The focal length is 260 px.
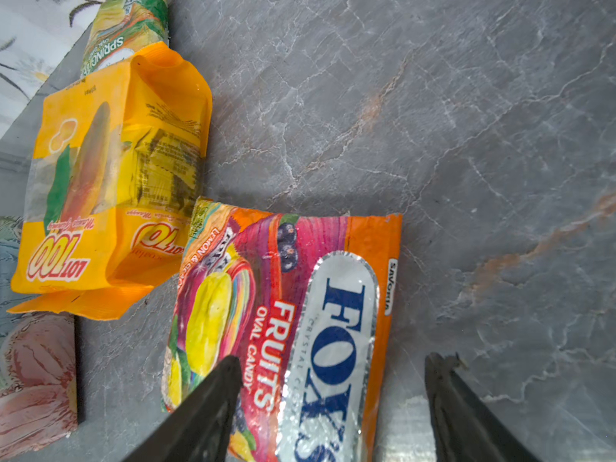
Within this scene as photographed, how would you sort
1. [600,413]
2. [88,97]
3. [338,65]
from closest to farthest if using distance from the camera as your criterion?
1. [600,413]
2. [338,65]
3. [88,97]

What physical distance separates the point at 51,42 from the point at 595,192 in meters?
0.718

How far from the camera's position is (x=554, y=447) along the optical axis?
3.59 inches

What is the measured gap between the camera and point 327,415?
4.05 inches

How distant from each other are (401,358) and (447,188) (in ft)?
0.261

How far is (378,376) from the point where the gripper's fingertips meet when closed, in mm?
28

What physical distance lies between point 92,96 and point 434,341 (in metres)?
0.268

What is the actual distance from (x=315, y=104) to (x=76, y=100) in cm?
18.7

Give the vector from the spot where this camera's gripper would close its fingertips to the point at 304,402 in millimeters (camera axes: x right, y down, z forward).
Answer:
(-8, 16, 10)

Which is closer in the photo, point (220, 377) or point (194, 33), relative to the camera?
point (220, 377)

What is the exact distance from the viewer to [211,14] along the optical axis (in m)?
0.242

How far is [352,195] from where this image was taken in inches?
5.76

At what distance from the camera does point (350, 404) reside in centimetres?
10.2

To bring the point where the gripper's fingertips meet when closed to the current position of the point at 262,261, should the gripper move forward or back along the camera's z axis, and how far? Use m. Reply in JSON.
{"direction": "forward", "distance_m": 0.039}

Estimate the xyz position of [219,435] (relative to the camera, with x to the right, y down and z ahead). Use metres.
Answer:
(-0.028, 0.063, 0.091)

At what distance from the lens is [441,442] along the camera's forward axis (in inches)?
2.96

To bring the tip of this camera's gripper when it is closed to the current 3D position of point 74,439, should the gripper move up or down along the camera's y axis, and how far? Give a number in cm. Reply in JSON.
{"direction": "down", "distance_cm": 13.8}

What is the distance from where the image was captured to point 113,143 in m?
0.179

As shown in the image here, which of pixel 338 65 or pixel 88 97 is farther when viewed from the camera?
pixel 88 97

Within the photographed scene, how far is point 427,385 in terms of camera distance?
0.271 feet

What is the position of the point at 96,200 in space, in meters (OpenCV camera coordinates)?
(-0.138, -0.019, 0.184)

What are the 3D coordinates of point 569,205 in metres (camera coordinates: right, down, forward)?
(0.104, -0.010, 0.095)

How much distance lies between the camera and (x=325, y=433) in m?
0.102

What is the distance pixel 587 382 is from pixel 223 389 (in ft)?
0.424

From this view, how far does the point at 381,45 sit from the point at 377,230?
0.107 m

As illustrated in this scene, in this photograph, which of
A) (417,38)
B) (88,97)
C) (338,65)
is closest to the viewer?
(417,38)

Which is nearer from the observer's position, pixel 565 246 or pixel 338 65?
pixel 565 246
